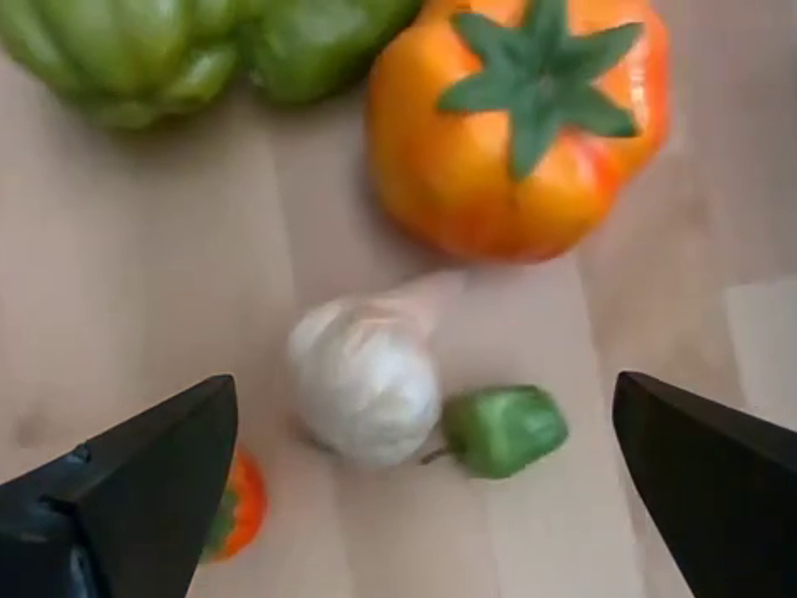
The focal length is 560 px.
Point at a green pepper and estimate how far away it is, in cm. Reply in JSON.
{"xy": [196, 53], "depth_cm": 14.6}
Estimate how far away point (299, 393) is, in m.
0.14
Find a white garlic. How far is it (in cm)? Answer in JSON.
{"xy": [361, 383], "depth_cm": 13.6}
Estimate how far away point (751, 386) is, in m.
0.18
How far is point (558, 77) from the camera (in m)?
0.13
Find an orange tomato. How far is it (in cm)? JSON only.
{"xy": [519, 126], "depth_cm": 12.6}
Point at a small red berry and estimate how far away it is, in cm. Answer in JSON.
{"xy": [240, 500], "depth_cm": 15.0}
